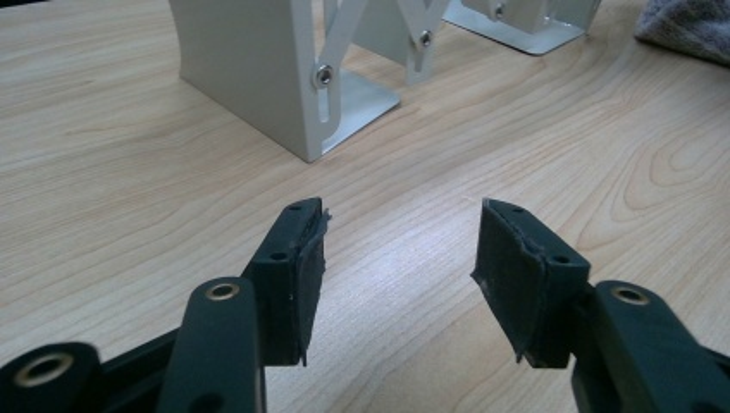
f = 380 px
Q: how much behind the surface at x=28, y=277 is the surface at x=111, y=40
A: 14.7 cm.
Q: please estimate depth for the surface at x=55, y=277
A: About 15.0 cm.
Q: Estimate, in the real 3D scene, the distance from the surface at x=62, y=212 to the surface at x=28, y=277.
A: They're about 3.6 cm apart.
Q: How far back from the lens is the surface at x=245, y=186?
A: 19.0 cm.
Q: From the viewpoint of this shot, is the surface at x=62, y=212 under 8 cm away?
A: No
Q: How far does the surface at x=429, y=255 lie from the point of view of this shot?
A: It's about 16.6 cm away.
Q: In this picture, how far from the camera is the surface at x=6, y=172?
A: 19.0 cm.
